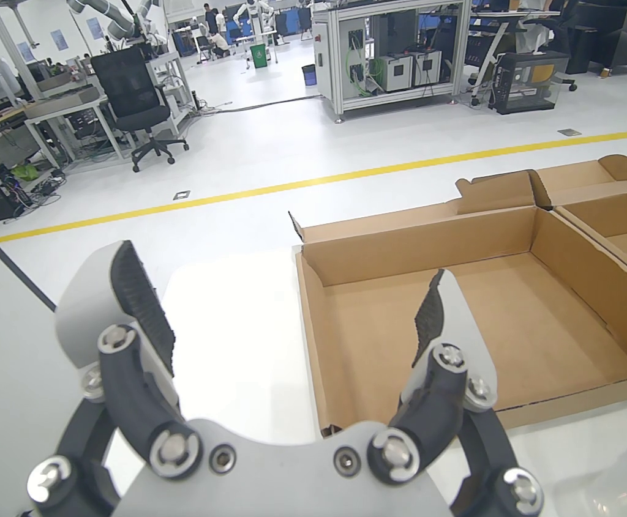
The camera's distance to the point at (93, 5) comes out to 2.28 metres.
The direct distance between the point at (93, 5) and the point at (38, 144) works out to 1.58 metres.
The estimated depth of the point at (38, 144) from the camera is 2.81 metres.
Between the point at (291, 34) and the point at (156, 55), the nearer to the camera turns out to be the point at (156, 55).
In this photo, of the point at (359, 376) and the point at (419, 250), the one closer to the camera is the point at (359, 376).
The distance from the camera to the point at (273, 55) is 5.47 metres.
